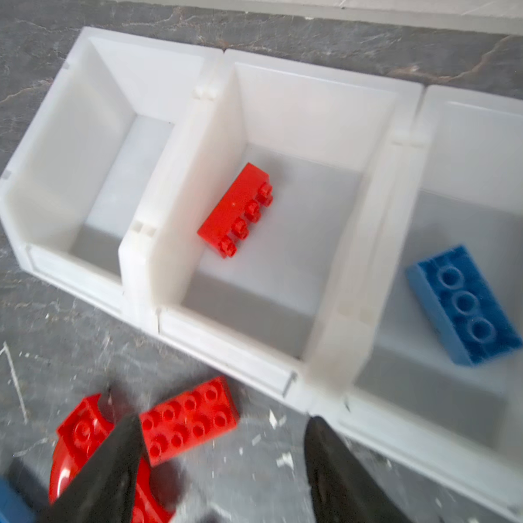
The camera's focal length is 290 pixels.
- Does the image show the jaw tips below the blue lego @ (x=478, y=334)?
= yes
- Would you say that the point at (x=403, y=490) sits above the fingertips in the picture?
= no
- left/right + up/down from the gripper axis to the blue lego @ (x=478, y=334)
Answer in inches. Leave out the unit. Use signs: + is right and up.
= 6.0, -1.0
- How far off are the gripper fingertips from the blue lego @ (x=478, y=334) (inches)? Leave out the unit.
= 6.7
